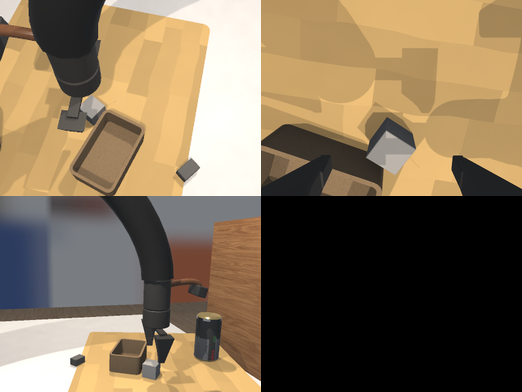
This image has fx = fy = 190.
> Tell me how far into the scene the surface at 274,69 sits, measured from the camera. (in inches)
7
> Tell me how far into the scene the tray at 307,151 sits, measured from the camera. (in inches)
7
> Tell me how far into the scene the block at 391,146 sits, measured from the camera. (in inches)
7
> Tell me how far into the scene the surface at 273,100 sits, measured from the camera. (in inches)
8
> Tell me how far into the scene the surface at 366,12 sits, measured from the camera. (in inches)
7
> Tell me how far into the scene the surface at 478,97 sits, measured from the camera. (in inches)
8
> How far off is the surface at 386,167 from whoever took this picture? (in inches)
7
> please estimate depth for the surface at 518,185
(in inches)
9
